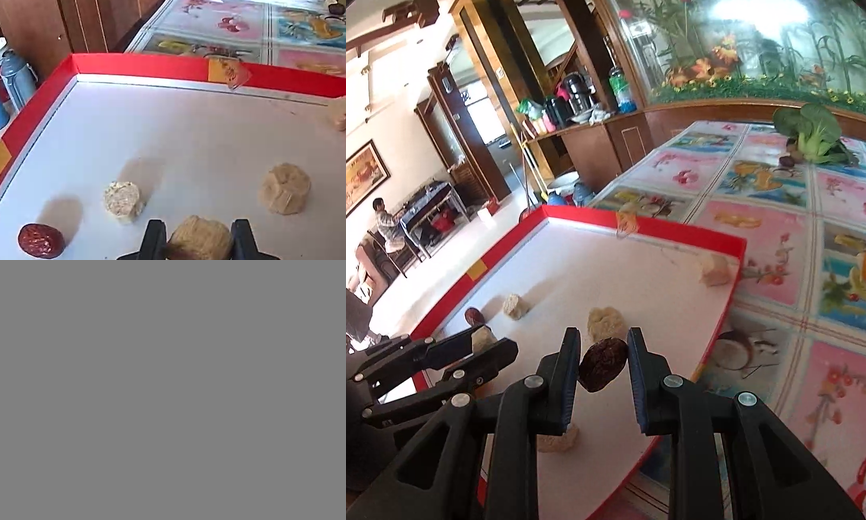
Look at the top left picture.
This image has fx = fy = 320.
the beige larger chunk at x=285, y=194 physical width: 2.7cm.
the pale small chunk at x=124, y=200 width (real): 2.3cm.
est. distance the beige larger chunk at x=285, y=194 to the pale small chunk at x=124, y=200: 8.6cm.
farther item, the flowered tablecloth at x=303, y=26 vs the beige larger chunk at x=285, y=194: The flowered tablecloth.
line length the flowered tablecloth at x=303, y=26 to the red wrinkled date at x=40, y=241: 37.5cm.
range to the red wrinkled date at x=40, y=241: 14.3cm.
